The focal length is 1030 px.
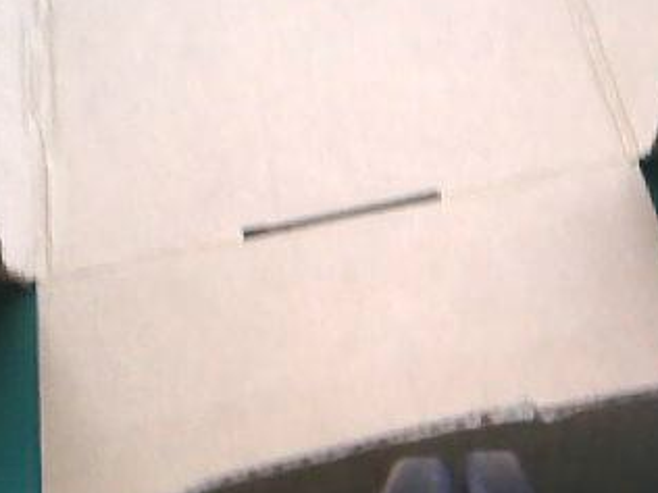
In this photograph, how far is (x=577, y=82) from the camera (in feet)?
1.05

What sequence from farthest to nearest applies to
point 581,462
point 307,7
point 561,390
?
point 307,7 > point 561,390 > point 581,462

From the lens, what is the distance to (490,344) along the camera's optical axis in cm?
28.1

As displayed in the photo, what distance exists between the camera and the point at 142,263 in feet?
1.01

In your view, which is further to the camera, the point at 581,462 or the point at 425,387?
the point at 425,387

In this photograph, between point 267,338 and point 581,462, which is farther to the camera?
point 267,338

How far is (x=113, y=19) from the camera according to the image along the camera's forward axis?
0.36m

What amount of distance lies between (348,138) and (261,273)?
2.07 inches

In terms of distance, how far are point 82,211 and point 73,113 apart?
0.123 ft

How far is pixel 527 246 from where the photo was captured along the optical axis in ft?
0.97

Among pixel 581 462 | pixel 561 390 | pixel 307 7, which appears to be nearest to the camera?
pixel 581 462

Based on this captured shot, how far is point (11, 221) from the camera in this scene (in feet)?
1.06

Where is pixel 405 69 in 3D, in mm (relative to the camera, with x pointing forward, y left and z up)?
(332, -25, 57)

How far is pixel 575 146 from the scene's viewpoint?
309 millimetres

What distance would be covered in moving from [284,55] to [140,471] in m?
0.14

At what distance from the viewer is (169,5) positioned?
35.7 cm

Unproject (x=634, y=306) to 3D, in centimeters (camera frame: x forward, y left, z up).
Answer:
(28.1, -8.5, -1.7)

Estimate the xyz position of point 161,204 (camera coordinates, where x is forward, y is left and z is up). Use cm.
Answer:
(31.8, 5.0, 1.2)

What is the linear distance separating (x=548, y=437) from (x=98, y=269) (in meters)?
0.16

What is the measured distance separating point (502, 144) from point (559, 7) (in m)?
0.06

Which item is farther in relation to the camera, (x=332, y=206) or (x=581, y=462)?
(x=332, y=206)

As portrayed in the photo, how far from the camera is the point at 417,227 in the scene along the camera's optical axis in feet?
0.99

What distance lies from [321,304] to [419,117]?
70 millimetres
